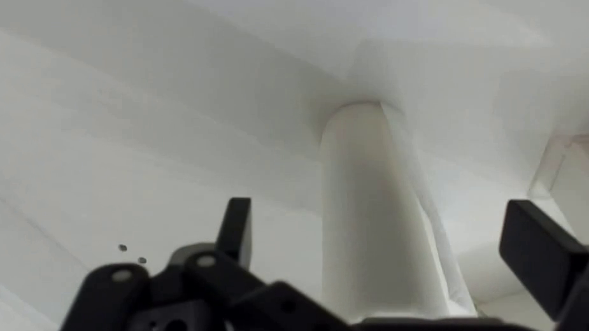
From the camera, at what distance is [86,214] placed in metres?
0.63

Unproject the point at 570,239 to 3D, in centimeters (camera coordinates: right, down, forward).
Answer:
(7.5, 2.0, 12.9)

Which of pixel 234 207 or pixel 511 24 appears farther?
pixel 511 24

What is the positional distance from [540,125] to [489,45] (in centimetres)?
12.4

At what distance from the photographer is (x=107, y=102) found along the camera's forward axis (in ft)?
1.72

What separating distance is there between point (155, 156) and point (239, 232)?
0.46 m

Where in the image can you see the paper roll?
(367, 191)

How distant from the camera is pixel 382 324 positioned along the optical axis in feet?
0.31

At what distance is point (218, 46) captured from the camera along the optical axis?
1.604 feet

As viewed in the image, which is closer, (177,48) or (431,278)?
(431,278)

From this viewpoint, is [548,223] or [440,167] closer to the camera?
[548,223]

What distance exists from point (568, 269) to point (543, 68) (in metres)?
0.45

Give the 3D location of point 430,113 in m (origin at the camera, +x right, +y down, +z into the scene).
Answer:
(0.155, -0.060, 0.538)

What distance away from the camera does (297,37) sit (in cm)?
49.0

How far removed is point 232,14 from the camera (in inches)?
18.72

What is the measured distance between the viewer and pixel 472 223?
61.4 centimetres

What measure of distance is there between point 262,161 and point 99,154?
0.20 metres

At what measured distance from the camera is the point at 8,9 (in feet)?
1.53
